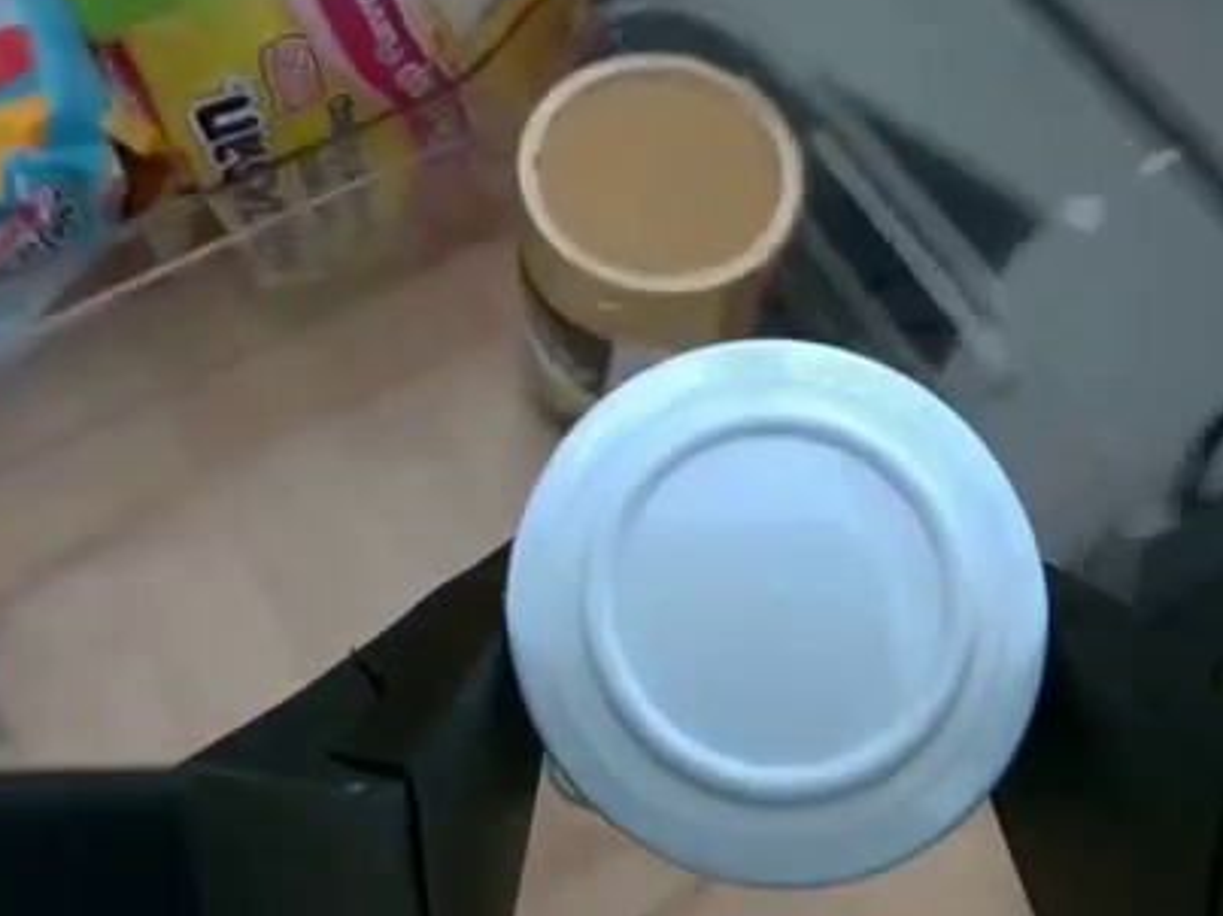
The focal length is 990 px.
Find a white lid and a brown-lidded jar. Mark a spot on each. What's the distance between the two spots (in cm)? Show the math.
White lid: at (775, 608), depth ≈ 8.1 cm
Brown-lidded jar: at (653, 174), depth ≈ 20.2 cm
Difference in the image plane ≈ 6.5 cm
Depth difference = 20.2 - 8.1 = 12.1 cm
Distance = √(difference in the image plane² + depth difference²) = √(6.5² + 12.1²) = 13.7 cm
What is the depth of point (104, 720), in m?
0.257
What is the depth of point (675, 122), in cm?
20.6
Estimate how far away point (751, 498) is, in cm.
8.3
